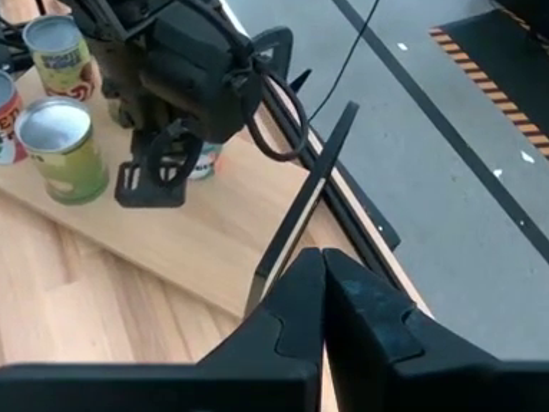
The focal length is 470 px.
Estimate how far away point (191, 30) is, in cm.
28.6
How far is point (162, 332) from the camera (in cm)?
49.0
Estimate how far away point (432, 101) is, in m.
1.98
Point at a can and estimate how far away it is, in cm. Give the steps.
Location: (53, 119)
Edge pixels: (40, 99), (91, 200)
Apparent span = √((91 - 40)² + (200 - 99)²) = 113 px
Real span ≈ 11.4 cm
Distance = focal length · real span / apparent span = 470 · 11.4 / 113 = 47.4 cm
